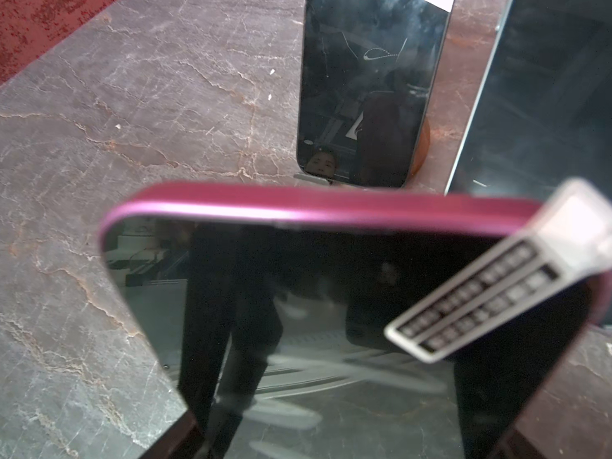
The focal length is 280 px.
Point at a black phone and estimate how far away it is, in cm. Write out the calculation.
Location: (372, 43)
Opposite edges: (301, 86), (429, 94)
Size in pixels = sqrt((429 - 301)**2 + (94 - 86)**2) = 128 px
Physical size ~ 6.9 cm
Distance = focal length * physical size / size in pixels = 280 * 6.9 / 128 = 15.1 cm
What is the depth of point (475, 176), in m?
0.100
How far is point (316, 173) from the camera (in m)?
0.177
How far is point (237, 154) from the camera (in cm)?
22.4
